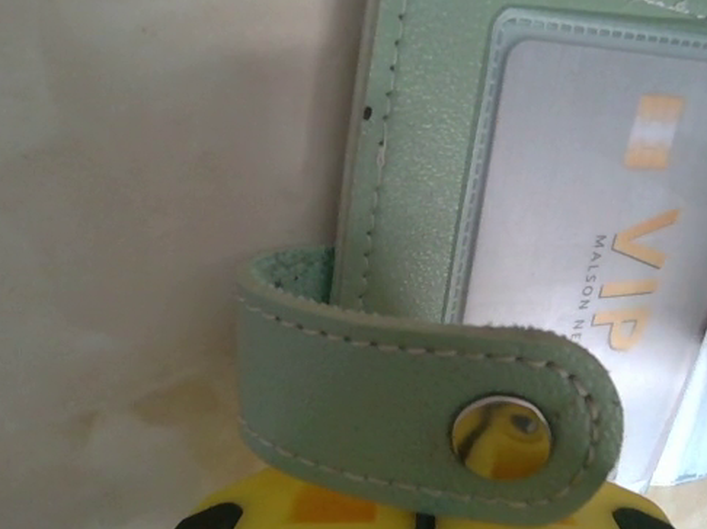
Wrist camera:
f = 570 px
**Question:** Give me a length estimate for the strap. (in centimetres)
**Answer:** 4.0 cm

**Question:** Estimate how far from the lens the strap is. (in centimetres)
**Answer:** 5.6 cm

